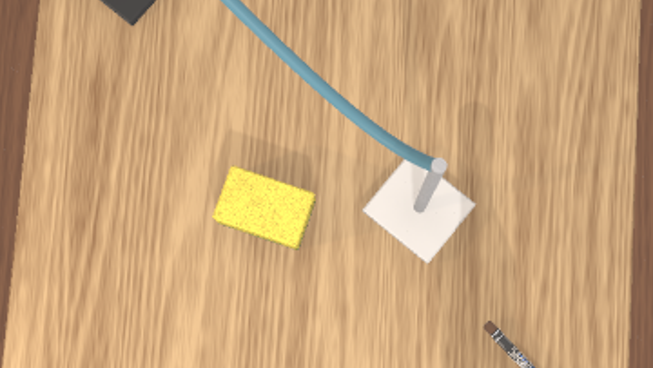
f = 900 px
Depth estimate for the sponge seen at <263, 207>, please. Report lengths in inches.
38.8 in
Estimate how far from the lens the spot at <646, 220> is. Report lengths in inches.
70.3 in
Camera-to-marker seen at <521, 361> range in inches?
38.3 in
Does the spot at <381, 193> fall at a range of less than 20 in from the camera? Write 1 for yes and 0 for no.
0
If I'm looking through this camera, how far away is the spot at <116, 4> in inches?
41.7 in
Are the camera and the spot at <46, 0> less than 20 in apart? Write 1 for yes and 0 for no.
0
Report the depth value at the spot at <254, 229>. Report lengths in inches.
38.6 in
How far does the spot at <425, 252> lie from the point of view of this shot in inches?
39.2 in
